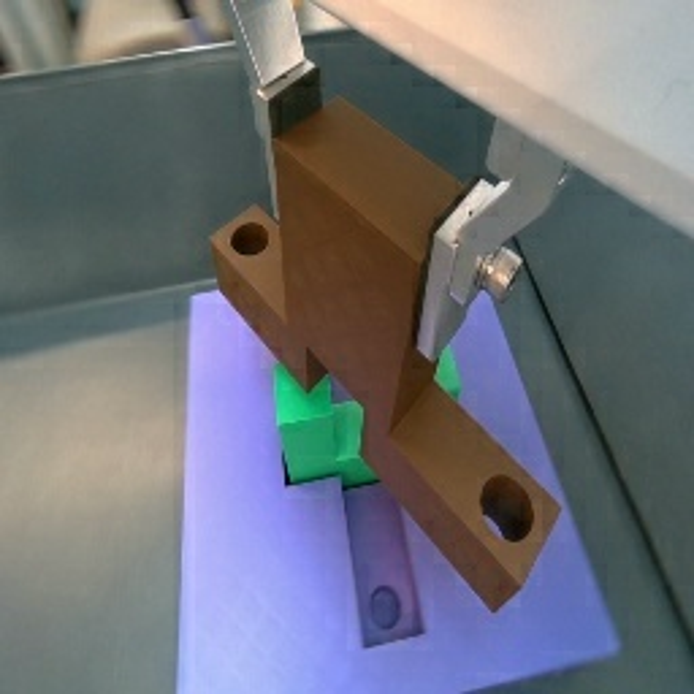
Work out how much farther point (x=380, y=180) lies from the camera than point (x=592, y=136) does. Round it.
Approximately 6 cm
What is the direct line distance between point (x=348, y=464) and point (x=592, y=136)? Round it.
Approximately 22 cm
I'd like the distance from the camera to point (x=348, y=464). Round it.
Approximately 26 cm
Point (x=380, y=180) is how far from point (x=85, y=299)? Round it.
Approximately 37 cm
